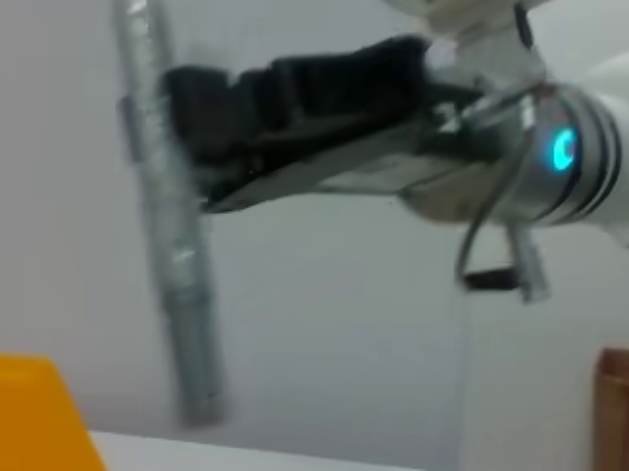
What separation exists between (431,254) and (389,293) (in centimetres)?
4.1

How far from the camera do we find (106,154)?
84.4 cm

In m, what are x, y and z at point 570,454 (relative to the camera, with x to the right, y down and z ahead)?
(0.575, 0.493, 2.721)

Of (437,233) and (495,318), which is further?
(495,318)

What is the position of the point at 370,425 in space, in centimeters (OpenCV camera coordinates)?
(4.0, 13.8, 86.1)

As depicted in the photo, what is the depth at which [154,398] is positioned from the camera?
2.827ft

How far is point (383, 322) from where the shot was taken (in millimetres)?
854

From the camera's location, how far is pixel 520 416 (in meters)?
2.732

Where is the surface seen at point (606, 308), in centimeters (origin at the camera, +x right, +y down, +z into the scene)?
(65.1, 16.2, 267.5)

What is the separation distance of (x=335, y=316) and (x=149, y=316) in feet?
0.447

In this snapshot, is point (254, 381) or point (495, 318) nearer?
point (254, 381)

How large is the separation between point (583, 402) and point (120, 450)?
6.806 feet

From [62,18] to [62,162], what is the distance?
0.104m

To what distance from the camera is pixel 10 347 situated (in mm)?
856

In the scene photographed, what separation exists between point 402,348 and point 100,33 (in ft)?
1.036

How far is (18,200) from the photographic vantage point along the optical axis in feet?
2.773

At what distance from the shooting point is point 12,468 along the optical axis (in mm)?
507

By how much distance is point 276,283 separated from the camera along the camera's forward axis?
33.59 inches

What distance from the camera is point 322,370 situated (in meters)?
0.858

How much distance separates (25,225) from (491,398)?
6.625ft

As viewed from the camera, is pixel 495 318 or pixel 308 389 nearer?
pixel 308 389
